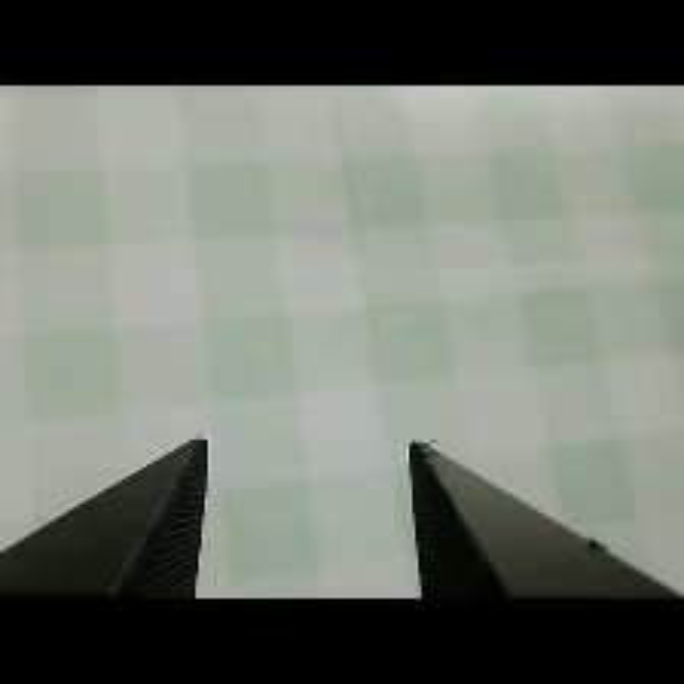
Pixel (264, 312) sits 342mm from the camera.
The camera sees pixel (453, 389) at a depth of 348mm.
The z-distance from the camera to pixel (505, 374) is 354mm.
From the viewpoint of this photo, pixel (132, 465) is 316mm away.
